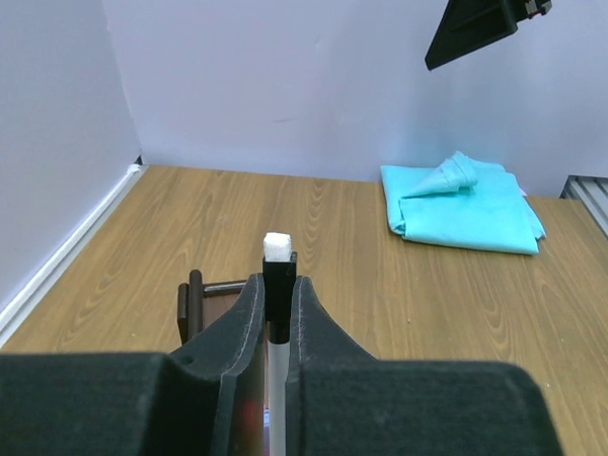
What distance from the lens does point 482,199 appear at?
1.891 feet

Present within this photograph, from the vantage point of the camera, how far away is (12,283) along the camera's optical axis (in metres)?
0.45

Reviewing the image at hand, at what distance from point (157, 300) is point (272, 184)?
270 millimetres

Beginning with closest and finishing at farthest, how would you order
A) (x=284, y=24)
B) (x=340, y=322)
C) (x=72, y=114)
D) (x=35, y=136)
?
(x=340, y=322) < (x=35, y=136) < (x=72, y=114) < (x=284, y=24)

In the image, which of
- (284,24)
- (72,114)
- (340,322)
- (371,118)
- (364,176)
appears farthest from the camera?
(364,176)

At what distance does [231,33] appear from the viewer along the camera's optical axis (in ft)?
1.92

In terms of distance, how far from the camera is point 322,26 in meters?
0.57

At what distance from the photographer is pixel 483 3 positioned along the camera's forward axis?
12.59 inches

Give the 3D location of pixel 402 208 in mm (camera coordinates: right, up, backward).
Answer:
(138, 28, -558)

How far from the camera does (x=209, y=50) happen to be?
603 millimetres

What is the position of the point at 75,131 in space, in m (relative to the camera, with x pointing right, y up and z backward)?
(-0.316, 0.134, -0.543)

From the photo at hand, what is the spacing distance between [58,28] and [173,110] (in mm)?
202

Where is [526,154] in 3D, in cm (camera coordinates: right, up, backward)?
(36.4, 12.0, -64.9)

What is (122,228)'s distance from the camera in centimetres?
55.1

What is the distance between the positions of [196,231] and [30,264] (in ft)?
0.66

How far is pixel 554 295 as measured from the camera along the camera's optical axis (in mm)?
467

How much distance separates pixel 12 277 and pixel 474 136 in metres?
0.67

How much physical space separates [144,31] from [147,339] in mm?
459

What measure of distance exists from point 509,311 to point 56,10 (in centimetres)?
65.6

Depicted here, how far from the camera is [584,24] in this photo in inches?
20.86

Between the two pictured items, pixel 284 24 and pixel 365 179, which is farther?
pixel 365 179

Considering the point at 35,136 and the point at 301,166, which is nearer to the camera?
the point at 35,136

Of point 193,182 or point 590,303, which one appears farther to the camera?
point 193,182
